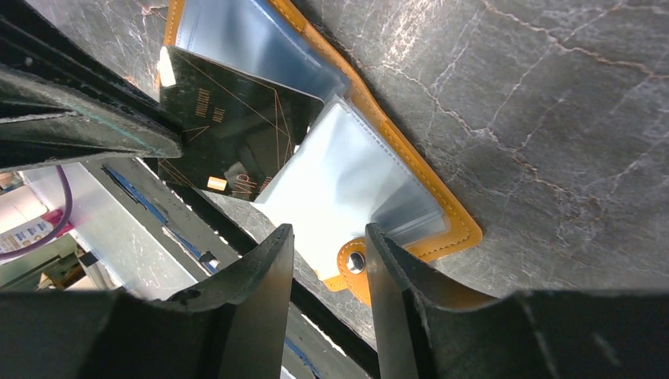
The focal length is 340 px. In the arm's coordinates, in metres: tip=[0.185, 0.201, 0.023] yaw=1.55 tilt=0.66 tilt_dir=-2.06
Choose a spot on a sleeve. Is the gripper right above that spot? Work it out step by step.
Sleeve: at (347, 173)
Where the gripper would land: (342, 218)
Gap right in the image ≈ 0.003 m
Gap up in the image ≈ 0.026 m
Image right, in the arm's axes = (cos(yaw), sin(yaw)) = (cos(1.55), sin(1.55)) = (0.021, 1.000)
Image up, in the arm's axes = (-sin(yaw), cos(yaw)) = (-1.000, 0.021)
Move = gap right · image right + gap up · image up = 0.003 · (0.021, 1.000) + 0.026 · (-1.000, 0.021) = (-0.026, 0.004) m
Target = tip + move = (0.185, 0.201) + (-0.026, 0.004) = (0.159, 0.205) m
Length of the move = √((-0.026)² + 0.004²) = 0.026 m
Lined up (within 0.02 m)? 0.026 ≥ 0.02, so no
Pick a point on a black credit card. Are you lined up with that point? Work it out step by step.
Black credit card: at (237, 130)
Where the gripper would land: (342, 218)
Gap right in the image ≈ -0.038 m
Gap up in the image ≈ 0.041 m
Image right, in the arm's axes = (cos(yaw), sin(yaw)) = (cos(1.55), sin(1.55)) = (0.021, 1.000)
Image up, in the arm's axes = (-sin(yaw), cos(yaw)) = (-1.000, 0.021)
Move = gap right · image right + gap up · image up = -0.038 · (0.021, 1.000) + 0.041 · (-1.000, 0.021) = (-0.042, -0.037) m
Target = tip + move = (0.185, 0.201) + (-0.042, -0.037) = (0.143, 0.164) m
Length of the move = √((-0.042)² + (-0.037)²) = 0.056 m
Lined up (within 0.02 m)? 0.056 ≥ 0.02, so no
